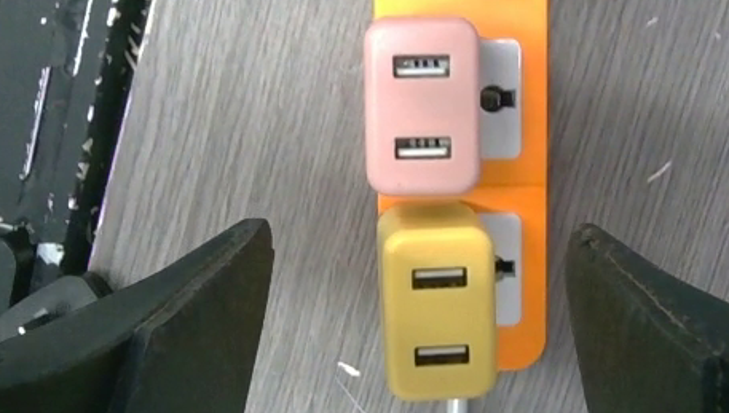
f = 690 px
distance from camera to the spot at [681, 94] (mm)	212
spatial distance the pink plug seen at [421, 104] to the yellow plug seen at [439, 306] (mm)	46
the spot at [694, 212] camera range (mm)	219
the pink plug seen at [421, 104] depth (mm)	149
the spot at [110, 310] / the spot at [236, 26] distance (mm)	146
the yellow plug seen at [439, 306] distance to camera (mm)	156
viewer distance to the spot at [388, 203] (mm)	182
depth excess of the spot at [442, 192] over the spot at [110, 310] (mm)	53
